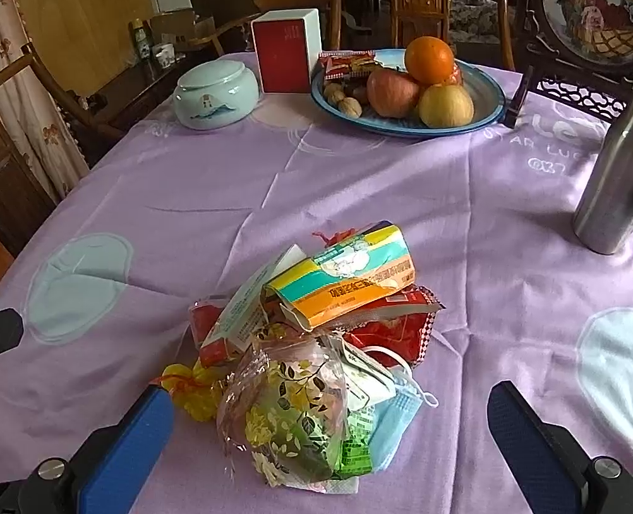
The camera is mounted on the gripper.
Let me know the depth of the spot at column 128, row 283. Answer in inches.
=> 15.0 in.
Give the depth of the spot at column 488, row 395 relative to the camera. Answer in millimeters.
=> 267 mm.
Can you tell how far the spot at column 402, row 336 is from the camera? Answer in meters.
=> 0.252 m.
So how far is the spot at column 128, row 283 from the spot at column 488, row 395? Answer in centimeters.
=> 36.2 cm.
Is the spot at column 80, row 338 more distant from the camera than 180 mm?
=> Yes.
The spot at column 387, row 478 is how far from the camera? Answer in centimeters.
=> 23.6 cm.
